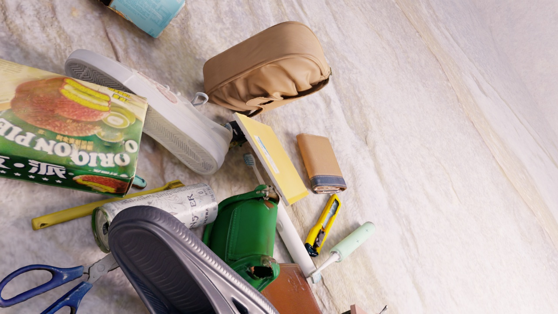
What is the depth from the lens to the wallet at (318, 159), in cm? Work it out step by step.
Opposite edges: (312, 134), (331, 193)
Real size parallel to the image plane ≈ 11.6 cm
Apparent size = √((331 − 312)² + (193 − 134)²) = 62 px
Focal length ≈ 400 px
Distance from the camera = focal length × real size ÷ apparent size = 400 × 11.6 ÷ 62 = 74.8 cm
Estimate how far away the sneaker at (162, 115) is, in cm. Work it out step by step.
Opposite edges: (73, 51), (224, 159)
Real size parallel to the image plane ≈ 25.9 cm
Apparent size = √((224 − 73)² + (159 − 51)²) = 186 px
Distance from the camera = focal length × real size ÷ apparent size = 400 × 25.9 ÷ 186 = 55.7 cm
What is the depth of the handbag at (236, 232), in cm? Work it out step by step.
Opposite edges: (260, 184), (260, 292)
Real size parallel to the image plane ≈ 14.0 cm
Apparent size = 292 − 184 = 108 px
Distance from the camera = focal length × real size ÷ apparent size = 400 × 14.0 ÷ 108 = 51.9 cm
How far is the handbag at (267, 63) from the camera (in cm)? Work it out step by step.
Opposite edges: (205, 93), (322, 46)
Real size parallel to the image plane ≈ 20.2 cm
Apparent size = √((322 − 205)² + (93 − 46)²) = 126 px
Distance from the camera = focal length × real size ÷ apparent size = 400 × 20.2 ÷ 126 = 64.1 cm
